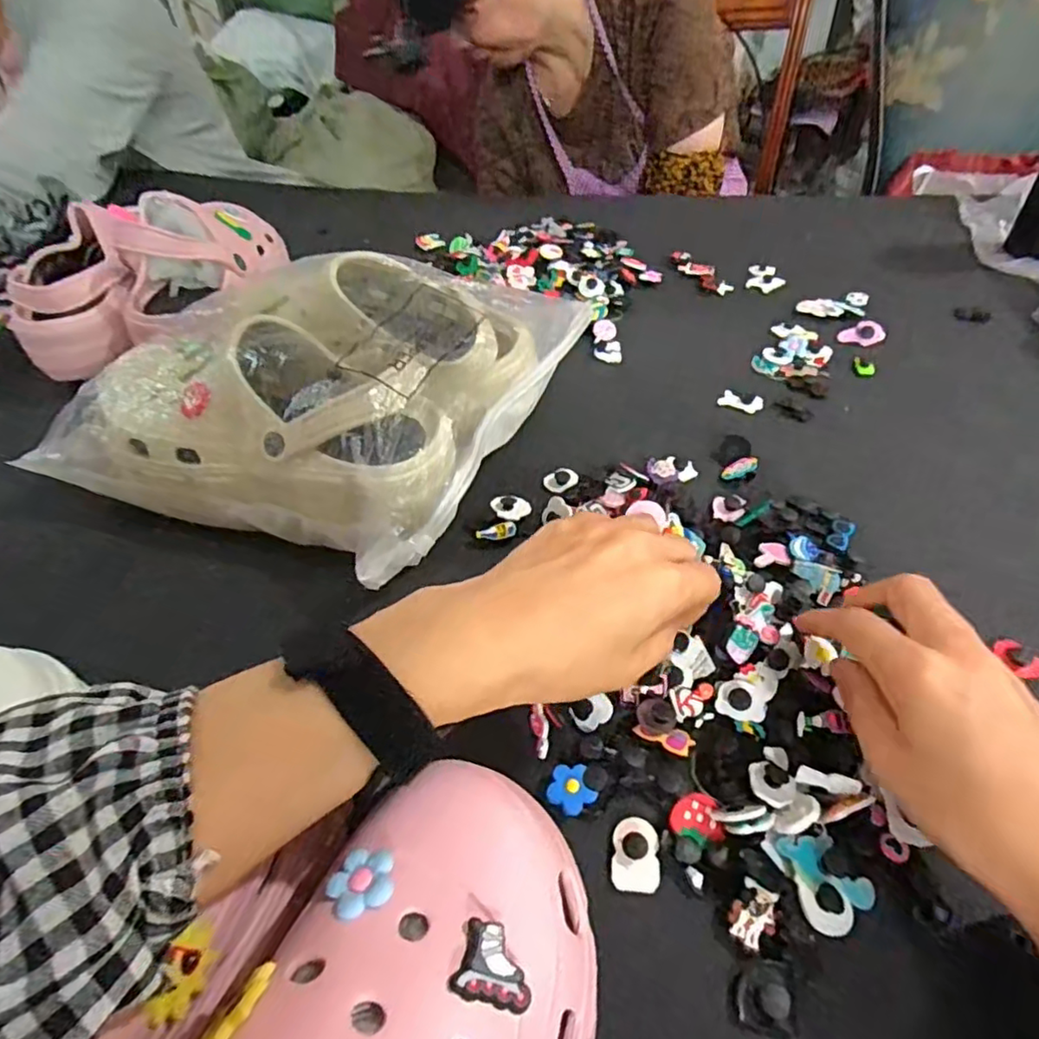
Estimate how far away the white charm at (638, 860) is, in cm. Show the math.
Opposite edges: (635, 816), (635, 894)
Real size ≈ 3.6 cm
Apparent size = 894 - 816 = 78 px
Focal length ≈ 630 px
Depth = focal length × real size / apparent size = 630 × 3.6 / 78 = 29.1 cm
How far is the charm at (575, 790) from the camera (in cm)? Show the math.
Opposite edges: (576, 763), (575, 817)
Real size ≈ 2.7 cm
Apparent size = √((576 - 575)² + (817 - 763)²) = 54 px
Depth = focal length × real size / apparent size = 630 × 2.7 / 54 = 31.5 cm
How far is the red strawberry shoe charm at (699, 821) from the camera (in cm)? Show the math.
Opposite edges: (667, 826), (722, 826)
Real size ≈ 2.6 cm
Apparent size = 722 - 667 = 55 px
Depth = focal length × real size / apparent size = 630 × 2.6 / 55 = 29.8 cm
